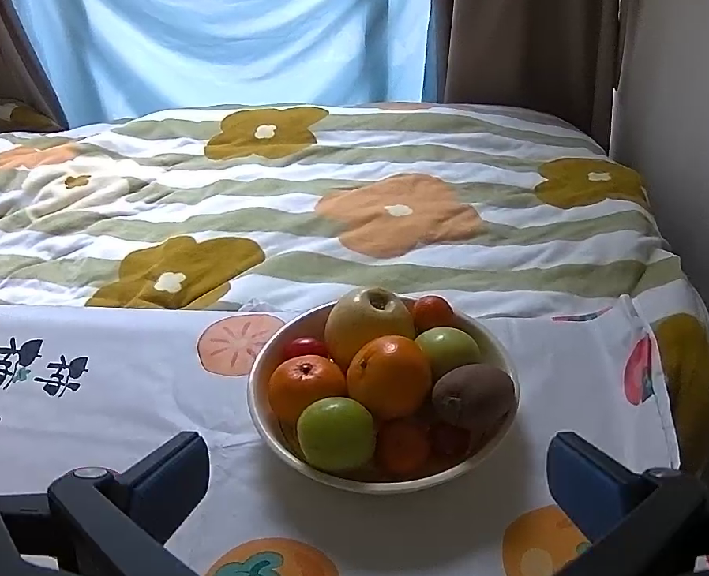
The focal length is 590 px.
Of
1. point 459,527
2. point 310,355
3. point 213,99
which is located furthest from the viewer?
point 213,99

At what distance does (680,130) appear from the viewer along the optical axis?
111.6 centimetres

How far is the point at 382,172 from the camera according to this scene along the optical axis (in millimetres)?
1161

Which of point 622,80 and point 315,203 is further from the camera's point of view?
point 622,80

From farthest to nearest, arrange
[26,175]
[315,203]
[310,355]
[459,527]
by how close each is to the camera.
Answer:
[26,175]
[315,203]
[310,355]
[459,527]

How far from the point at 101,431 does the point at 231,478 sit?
0.12m

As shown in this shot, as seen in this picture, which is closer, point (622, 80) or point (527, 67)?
point (622, 80)

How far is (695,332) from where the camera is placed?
72.2 centimetres

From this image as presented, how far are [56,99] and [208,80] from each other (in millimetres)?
528

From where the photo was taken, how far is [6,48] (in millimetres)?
1503

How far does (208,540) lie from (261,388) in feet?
0.40

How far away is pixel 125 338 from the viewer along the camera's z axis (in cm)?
53.1

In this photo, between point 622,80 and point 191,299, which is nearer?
point 191,299

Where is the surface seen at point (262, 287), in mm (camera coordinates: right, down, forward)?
(-137, -1, 872)

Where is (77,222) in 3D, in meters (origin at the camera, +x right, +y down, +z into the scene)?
(-0.558, -0.134, 1.092)

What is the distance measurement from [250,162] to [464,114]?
51.9cm

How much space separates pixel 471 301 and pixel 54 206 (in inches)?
34.60

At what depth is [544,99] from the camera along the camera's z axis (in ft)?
5.03

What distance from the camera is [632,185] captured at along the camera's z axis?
108.2 cm

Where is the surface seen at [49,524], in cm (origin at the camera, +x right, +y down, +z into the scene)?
(-4.9, 3.8, 8.0)

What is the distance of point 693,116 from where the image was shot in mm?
1049

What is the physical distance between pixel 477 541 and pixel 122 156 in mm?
1227

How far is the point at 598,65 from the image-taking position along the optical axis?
1398 mm
